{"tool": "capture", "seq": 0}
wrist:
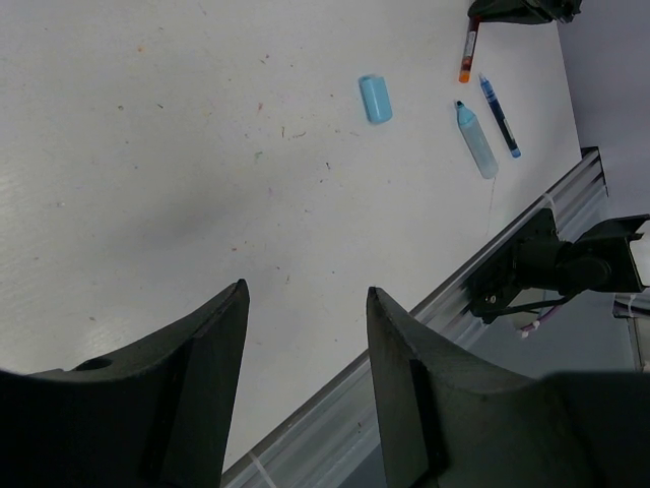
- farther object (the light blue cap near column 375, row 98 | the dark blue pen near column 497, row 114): dark blue pen
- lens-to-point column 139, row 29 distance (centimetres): 26.9
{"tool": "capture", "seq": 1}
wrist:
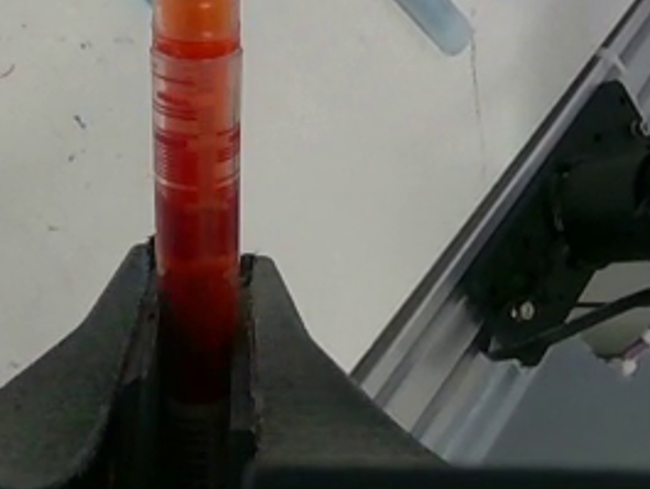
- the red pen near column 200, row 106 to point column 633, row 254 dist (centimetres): 47.9
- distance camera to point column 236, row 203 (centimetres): 11.0
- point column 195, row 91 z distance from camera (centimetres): 10.0
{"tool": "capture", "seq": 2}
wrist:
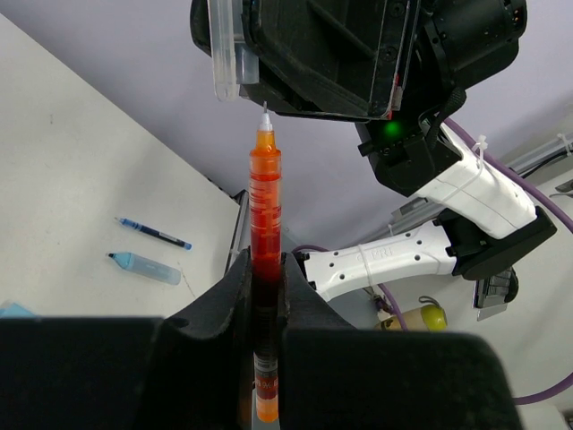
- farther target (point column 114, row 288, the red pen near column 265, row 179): point column 114, row 288
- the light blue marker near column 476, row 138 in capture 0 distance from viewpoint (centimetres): 46.0
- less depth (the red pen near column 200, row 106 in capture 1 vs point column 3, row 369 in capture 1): red pen near column 200, row 106 in capture 1
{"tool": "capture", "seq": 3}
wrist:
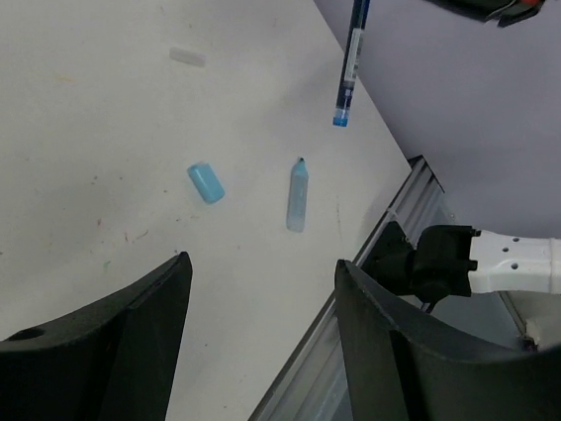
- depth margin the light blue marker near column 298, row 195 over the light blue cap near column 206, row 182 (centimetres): 10.3
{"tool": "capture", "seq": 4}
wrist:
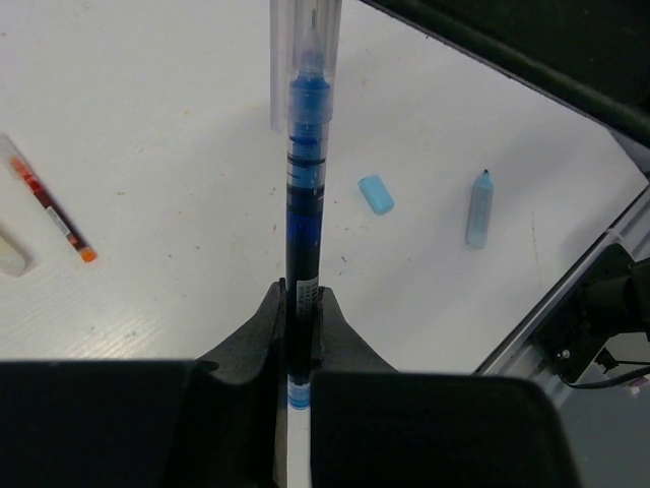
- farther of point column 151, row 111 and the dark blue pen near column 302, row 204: point column 151, row 111
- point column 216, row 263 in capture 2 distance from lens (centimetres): 59.0
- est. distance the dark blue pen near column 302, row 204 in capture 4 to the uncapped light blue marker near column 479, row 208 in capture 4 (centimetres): 41.5
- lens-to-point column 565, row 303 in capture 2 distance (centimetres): 108.9
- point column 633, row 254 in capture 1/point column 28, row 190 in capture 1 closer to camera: point column 28, row 190 in capture 1
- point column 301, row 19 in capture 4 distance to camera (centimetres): 9.0
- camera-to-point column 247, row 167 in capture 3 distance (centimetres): 47.1
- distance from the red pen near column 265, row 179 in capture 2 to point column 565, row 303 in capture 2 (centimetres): 135.7
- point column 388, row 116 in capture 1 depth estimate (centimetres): 51.4
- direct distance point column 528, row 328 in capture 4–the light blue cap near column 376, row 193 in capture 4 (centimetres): 23.5
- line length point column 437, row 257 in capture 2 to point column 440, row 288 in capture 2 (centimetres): 70.0
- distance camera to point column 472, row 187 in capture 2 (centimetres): 33.4
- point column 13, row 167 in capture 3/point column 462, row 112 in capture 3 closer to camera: point column 13, row 167 in capture 3
